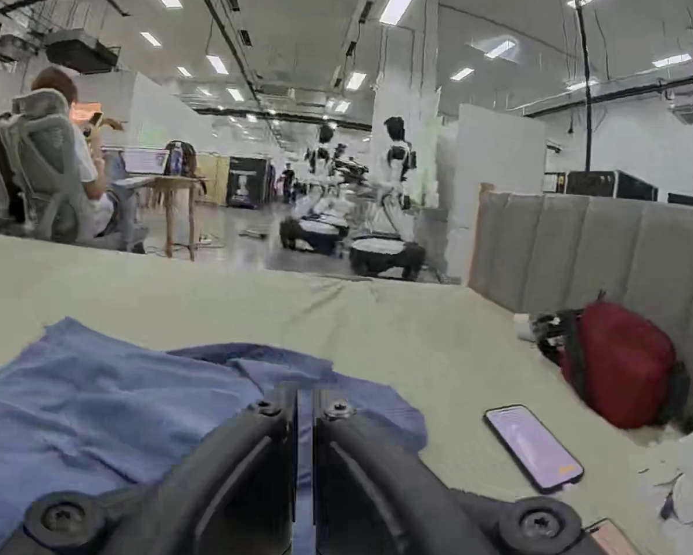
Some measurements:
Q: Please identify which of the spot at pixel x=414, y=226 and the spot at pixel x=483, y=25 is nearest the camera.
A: spot at pixel x=414, y=226
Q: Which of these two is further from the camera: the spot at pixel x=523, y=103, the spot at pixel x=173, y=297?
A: spot at pixel x=523, y=103
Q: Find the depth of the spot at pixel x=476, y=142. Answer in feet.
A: 9.3
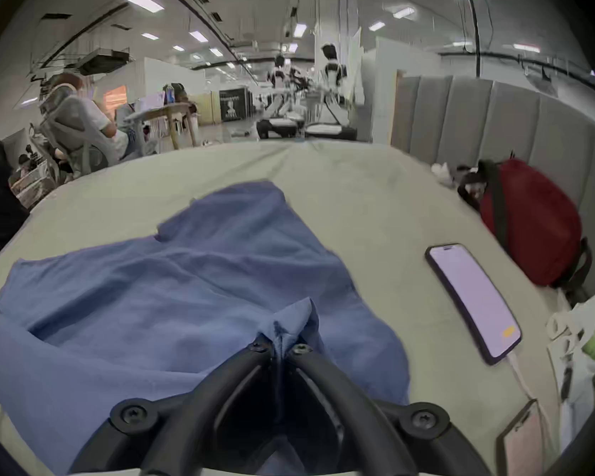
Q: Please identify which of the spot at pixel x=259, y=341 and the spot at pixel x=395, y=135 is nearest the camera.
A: spot at pixel x=259, y=341
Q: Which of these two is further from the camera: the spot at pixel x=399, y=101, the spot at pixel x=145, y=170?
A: spot at pixel x=399, y=101
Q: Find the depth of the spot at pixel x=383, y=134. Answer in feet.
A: 8.1
